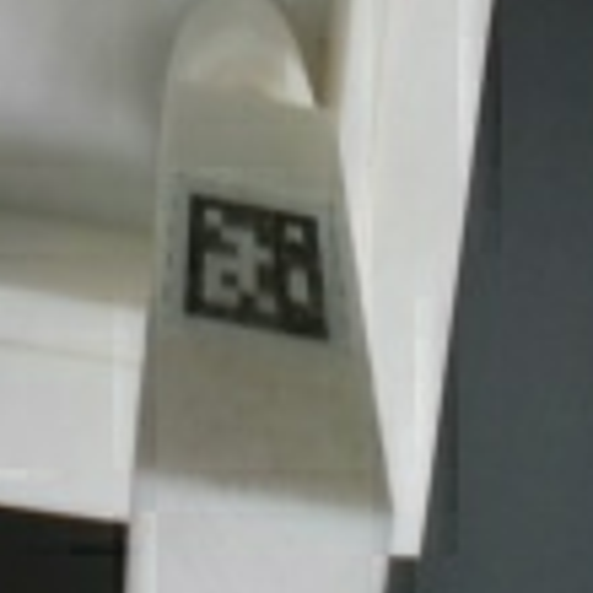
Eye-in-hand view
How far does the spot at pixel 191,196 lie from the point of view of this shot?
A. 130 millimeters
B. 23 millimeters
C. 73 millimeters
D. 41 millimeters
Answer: A
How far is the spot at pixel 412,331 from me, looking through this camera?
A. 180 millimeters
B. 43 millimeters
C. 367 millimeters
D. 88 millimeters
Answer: A
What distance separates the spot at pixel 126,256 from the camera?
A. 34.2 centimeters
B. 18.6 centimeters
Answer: B
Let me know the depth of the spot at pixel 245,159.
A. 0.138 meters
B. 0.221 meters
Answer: A
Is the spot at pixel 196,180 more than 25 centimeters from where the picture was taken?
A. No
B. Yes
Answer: A
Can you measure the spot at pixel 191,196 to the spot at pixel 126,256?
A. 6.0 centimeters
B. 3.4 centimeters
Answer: A
